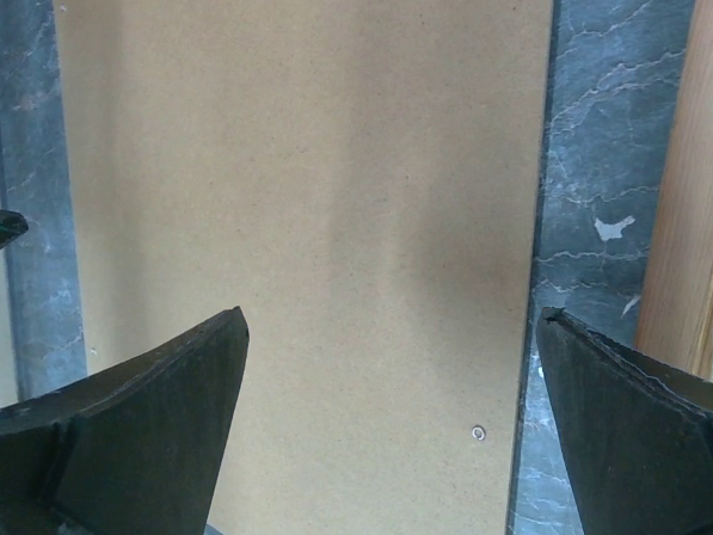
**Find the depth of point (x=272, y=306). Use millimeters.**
243 mm.

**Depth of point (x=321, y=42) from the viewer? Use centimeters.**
20.1 cm.

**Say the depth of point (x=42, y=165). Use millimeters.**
373 mm.

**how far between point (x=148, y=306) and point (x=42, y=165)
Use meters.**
0.147 m.

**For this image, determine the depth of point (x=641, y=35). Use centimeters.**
13.2 cm.

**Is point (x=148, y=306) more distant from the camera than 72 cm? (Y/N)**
N.

